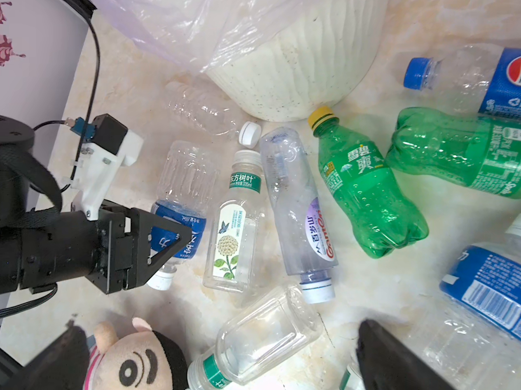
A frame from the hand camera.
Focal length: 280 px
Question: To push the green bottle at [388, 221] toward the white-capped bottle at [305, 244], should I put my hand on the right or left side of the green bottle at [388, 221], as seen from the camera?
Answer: right

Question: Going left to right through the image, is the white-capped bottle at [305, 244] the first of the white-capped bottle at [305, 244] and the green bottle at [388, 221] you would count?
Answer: yes

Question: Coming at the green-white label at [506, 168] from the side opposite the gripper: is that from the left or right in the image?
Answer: right

